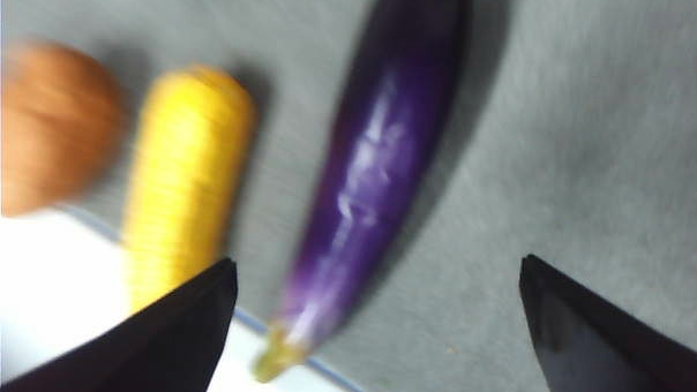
Tell me if the corn near (186,177) is further right than the fingers. Yes or no?
=> no
What is the Euclidean distance from the gripper fingertips to the eggplant near (380,163)? In centimeters, please. Digits only.
=> 8.8
In the direction the fingers point, how far is the corn near (186,177) ahead of the jaws? In centimeters, please. Digits only.
=> 11.4
